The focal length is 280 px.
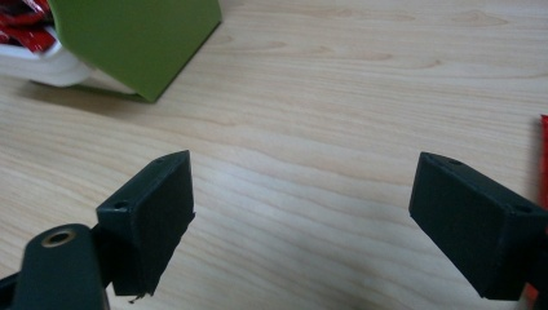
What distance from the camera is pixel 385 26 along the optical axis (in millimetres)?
235

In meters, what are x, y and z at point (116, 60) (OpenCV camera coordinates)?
(-0.093, -0.056, 0.166)

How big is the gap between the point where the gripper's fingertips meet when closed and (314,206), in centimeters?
3.9

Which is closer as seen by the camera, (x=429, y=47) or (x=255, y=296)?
(x=255, y=296)

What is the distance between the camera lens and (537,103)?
0.167m

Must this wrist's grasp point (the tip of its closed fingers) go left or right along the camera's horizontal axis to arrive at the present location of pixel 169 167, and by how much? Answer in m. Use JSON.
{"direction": "left", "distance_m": 0.038}

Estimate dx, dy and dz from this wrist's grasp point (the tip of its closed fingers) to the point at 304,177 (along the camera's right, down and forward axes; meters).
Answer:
(0.008, 0.006, 0.042)

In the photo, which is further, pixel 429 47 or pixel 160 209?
pixel 429 47

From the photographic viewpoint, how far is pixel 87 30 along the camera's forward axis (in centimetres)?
14.6

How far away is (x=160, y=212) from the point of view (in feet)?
0.238

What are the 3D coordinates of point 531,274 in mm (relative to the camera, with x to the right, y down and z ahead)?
(58, 27, 63)

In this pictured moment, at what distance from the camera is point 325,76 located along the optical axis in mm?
204

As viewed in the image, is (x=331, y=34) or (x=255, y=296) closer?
(x=255, y=296)

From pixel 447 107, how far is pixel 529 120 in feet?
0.138

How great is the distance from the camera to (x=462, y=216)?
0.074 metres

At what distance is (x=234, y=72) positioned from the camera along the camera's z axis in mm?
218

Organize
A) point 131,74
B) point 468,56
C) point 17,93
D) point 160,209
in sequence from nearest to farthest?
1. point 160,209
2. point 131,74
3. point 468,56
4. point 17,93

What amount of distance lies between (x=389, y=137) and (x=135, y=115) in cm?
17.2

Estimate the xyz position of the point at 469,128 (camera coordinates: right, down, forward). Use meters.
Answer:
(0.114, -0.015, 0.161)

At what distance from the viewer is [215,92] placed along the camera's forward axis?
207 millimetres

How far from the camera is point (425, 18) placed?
0.235 meters

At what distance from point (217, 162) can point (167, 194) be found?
0.093m

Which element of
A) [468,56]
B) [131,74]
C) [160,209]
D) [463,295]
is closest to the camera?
[160,209]

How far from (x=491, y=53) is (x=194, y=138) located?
21.6cm

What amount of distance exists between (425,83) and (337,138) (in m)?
0.078

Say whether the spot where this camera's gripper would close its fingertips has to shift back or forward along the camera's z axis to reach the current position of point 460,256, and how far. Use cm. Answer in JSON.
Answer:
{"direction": "back", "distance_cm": 3.7}
